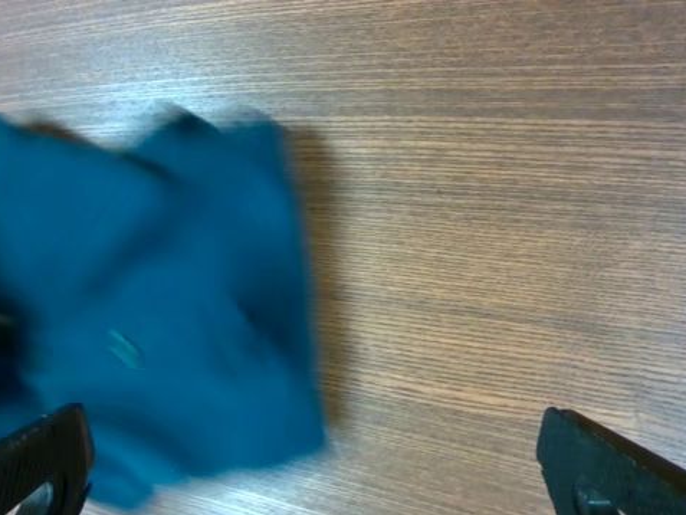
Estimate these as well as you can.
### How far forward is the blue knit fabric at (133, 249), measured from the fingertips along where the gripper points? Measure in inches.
Still 7.2 inches.

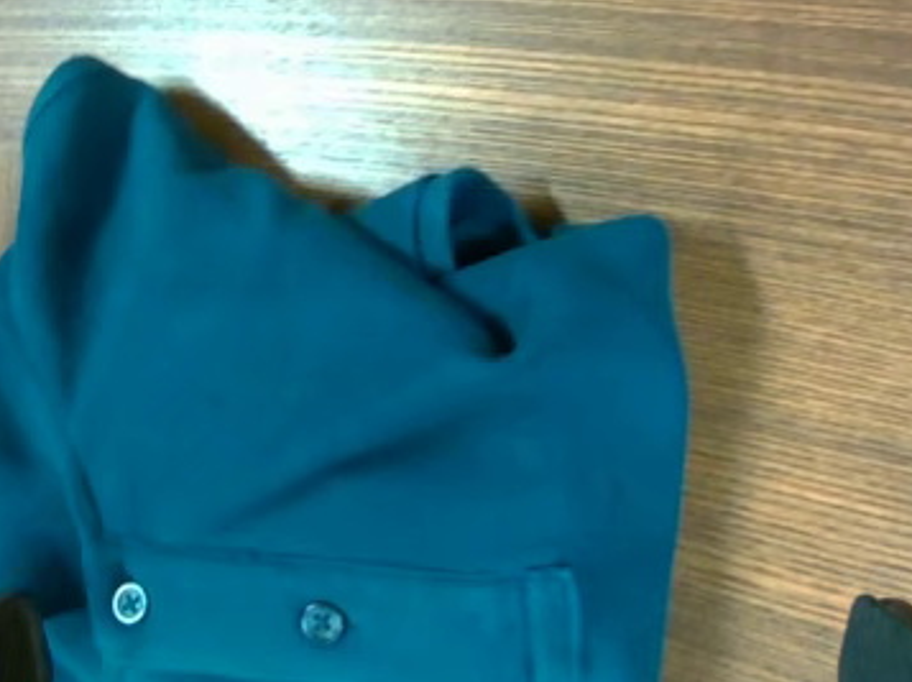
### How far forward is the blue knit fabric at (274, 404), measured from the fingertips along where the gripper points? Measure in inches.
Still 4.7 inches.

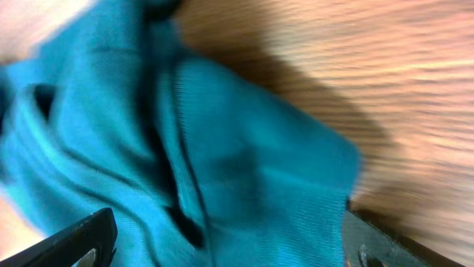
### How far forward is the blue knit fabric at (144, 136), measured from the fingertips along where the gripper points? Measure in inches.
Still 0.6 inches.

